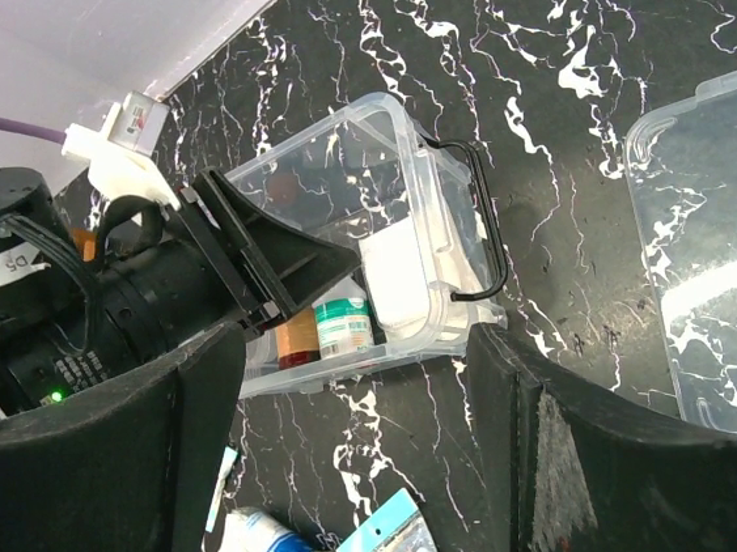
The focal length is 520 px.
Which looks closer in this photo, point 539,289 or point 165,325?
point 165,325

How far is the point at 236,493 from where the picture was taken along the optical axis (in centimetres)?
50.0

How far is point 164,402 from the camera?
0.301ft

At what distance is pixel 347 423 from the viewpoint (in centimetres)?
44.1

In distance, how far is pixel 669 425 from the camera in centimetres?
7.2

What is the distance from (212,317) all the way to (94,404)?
210 mm

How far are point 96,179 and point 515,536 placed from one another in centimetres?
29.3

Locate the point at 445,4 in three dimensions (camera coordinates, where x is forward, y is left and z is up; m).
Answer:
(0.452, -0.069, 0.241)

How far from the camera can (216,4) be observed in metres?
0.61

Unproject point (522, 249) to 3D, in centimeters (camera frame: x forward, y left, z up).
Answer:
(37.9, -11.5, 2.0)

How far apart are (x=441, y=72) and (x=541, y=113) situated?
0.10m

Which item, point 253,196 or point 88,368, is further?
point 253,196

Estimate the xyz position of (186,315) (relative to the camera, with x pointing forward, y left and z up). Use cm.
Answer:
(27.7, 9.7, -2.1)

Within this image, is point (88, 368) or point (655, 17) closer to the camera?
point (88, 368)

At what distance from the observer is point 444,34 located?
448 millimetres

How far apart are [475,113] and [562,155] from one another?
0.08 metres

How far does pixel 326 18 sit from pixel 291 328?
32.8 centimetres

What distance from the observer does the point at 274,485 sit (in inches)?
18.70

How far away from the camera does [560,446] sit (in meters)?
0.08

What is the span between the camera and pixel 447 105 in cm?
43.5

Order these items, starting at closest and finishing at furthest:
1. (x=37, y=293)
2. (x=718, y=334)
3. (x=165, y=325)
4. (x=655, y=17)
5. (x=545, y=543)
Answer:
1. (x=545, y=543)
2. (x=37, y=293)
3. (x=165, y=325)
4. (x=718, y=334)
5. (x=655, y=17)

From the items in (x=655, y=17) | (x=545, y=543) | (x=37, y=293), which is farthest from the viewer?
(x=655, y=17)

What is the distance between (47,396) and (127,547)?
18.7 centimetres
